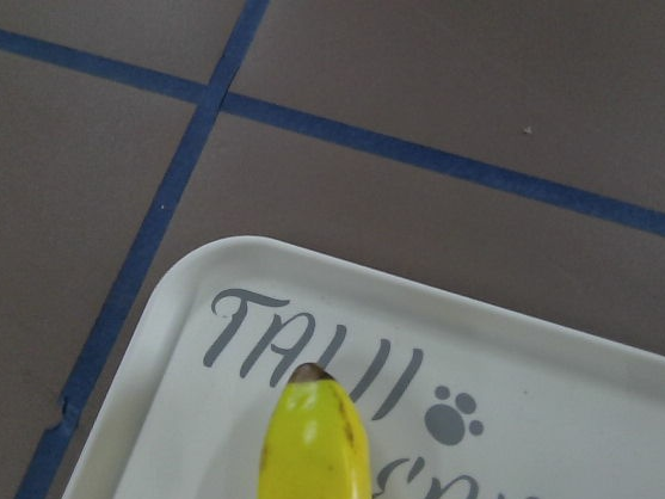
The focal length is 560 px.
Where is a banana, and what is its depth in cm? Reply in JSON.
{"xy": [315, 498], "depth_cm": 15.6}
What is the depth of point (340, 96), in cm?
23.1
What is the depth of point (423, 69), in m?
0.234
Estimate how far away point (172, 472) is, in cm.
18.5
